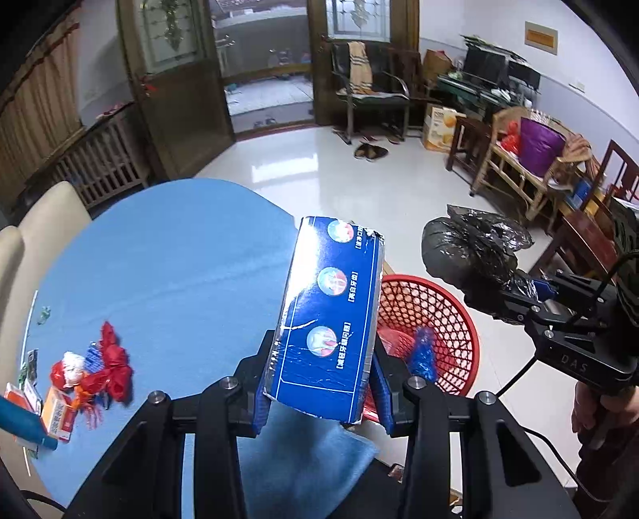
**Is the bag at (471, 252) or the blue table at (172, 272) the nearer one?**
The bag.

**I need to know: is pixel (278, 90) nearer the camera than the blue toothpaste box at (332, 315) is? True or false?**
False.

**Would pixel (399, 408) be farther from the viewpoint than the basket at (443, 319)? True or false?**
False.

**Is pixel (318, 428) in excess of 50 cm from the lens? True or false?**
False.

